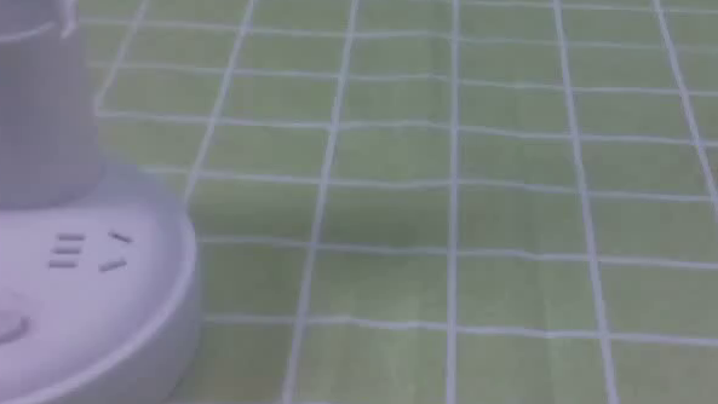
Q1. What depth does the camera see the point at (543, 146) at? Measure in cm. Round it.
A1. 43 centimeters

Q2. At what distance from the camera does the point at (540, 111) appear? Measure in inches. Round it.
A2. 18 inches

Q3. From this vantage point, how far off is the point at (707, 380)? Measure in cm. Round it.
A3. 33 centimeters

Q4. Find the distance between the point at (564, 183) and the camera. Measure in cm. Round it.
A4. 41 centimeters

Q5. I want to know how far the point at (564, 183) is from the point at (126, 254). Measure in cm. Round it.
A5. 17 centimeters

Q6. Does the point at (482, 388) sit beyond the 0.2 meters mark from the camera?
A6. Yep

